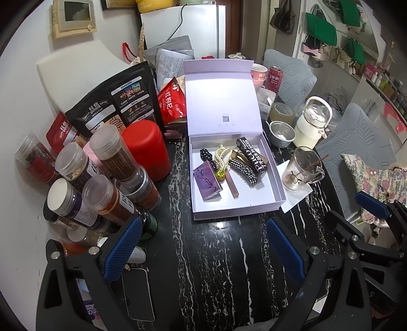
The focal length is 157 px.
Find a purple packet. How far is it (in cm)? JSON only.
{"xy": [207, 182], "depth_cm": 38.6}
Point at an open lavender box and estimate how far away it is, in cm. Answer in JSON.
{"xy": [236, 214], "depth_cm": 35.6}
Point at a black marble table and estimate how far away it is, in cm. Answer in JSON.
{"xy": [216, 275], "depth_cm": 29.5}
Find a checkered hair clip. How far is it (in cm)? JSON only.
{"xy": [241, 169], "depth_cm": 40.8}
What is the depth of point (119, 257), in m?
0.07
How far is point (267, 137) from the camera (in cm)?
50.4
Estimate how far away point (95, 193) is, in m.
0.20
